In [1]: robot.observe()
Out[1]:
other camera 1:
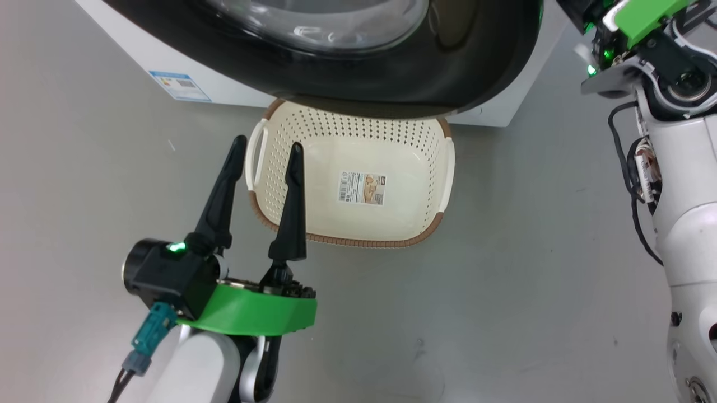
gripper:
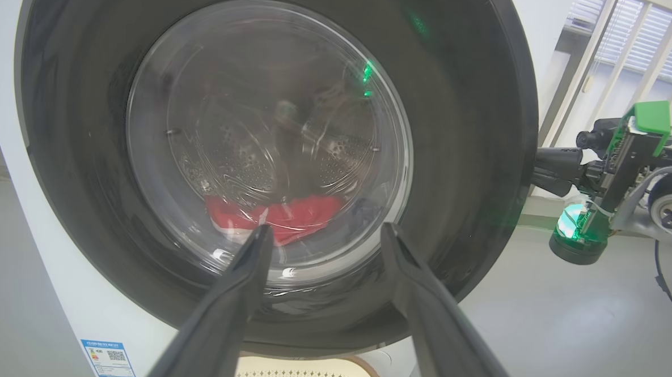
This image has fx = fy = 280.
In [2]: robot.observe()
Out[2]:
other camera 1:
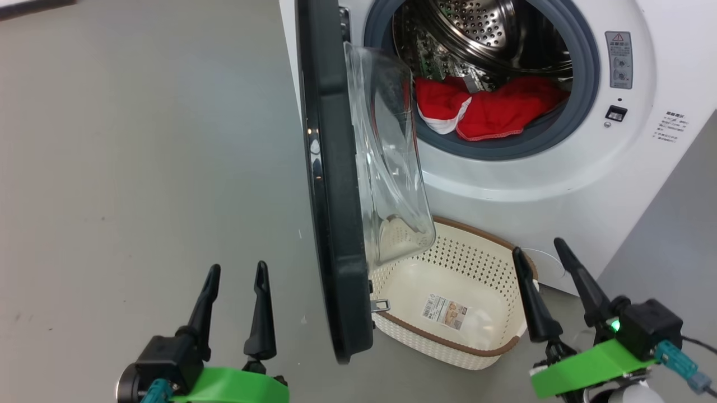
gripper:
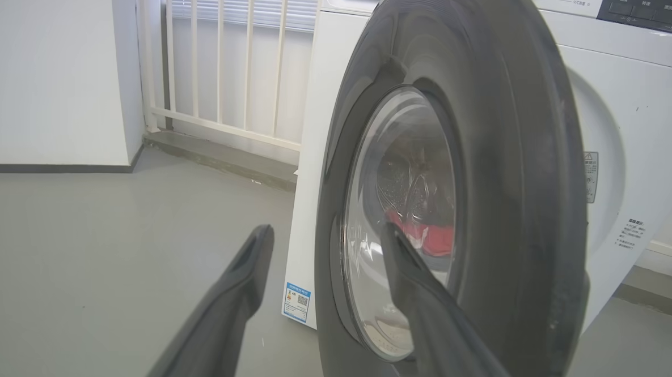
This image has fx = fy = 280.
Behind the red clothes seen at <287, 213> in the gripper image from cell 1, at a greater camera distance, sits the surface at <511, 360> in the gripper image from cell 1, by 0.245m.
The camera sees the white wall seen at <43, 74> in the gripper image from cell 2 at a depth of 1.007m.
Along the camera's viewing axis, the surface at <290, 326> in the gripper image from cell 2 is 0.708m out.
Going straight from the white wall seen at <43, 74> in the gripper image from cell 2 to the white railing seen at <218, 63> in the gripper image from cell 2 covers 0.698m.
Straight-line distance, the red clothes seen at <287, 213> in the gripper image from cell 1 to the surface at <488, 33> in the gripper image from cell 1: 0.308m.
